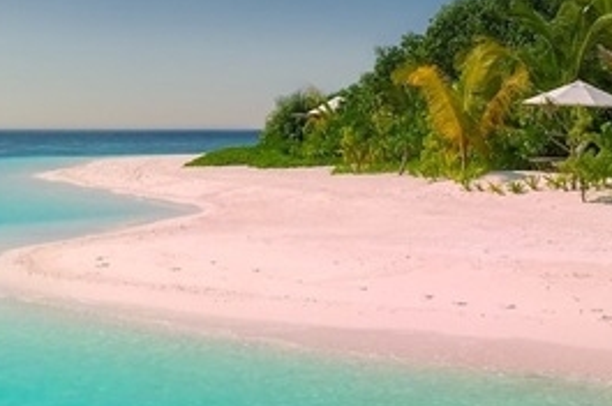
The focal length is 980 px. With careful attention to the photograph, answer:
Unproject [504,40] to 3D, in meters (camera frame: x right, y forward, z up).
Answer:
(6.56, 32.50, 5.39)

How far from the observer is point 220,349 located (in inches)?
391

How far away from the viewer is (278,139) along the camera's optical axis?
42.8 m

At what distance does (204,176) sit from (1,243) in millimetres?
17475

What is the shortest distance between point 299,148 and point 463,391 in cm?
3153

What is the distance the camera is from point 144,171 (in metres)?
41.5

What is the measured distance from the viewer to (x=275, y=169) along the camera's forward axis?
36.3m

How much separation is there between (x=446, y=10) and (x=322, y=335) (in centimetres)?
2644

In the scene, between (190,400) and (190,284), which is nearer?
(190,400)

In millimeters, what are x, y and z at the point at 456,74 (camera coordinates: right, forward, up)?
(5054, 33132, 4326)

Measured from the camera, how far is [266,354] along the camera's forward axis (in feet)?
31.8

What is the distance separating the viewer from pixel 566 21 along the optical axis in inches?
978

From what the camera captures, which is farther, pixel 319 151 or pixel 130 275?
pixel 319 151

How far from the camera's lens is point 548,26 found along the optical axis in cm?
2492

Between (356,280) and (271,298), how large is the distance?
123cm

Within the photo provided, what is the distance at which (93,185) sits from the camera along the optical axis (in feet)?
122

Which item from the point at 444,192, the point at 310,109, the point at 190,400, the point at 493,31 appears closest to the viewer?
the point at 190,400

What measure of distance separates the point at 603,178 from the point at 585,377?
34.6ft

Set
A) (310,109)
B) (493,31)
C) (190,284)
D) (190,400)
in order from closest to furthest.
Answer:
(190,400) < (190,284) < (493,31) < (310,109)

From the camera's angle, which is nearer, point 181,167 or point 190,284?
point 190,284

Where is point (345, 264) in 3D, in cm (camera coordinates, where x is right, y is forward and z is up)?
(53, 1343, -83)

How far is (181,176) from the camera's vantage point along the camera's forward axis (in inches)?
1455

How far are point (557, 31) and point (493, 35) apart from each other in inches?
323
